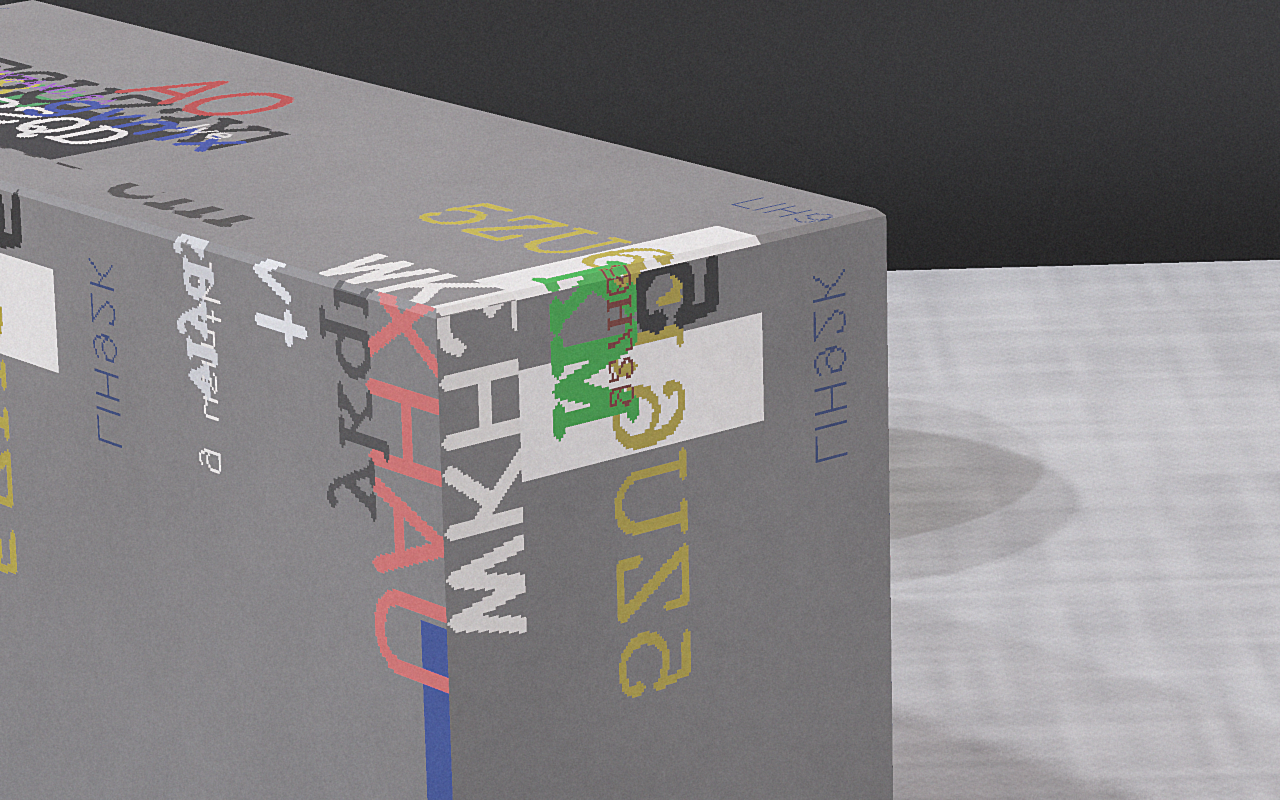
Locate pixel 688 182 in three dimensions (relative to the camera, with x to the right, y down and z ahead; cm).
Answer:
(0.5, -2.4, 59.7)

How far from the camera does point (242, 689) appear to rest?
1.924 ft

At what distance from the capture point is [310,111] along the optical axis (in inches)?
25.07

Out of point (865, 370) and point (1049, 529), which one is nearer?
point (865, 370)

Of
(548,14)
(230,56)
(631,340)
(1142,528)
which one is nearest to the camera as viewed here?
(631,340)

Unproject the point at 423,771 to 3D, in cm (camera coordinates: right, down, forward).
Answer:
(-2.3, 3.9, 56.3)

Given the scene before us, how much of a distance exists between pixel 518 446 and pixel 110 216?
0.203ft

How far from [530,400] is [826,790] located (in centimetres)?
6.6

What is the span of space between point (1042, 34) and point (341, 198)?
400mm

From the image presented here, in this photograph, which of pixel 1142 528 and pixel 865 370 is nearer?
pixel 865 370

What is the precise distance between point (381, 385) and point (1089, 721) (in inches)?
7.25

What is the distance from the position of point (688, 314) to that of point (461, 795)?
56mm

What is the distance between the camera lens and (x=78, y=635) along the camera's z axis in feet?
2.004

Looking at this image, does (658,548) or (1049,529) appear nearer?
(658,548)

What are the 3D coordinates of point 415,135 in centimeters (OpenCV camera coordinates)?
(-2.6, -3.1, 62.3)

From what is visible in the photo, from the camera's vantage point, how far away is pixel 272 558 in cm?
57.7

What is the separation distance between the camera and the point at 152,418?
59.0 centimetres

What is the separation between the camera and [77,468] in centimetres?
60.4

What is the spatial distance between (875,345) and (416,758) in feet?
0.229

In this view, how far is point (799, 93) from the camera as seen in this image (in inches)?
38.53

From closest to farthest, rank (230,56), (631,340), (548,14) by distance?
(631,340)
(230,56)
(548,14)

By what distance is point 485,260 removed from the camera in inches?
22.25

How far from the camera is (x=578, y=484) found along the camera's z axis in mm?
562
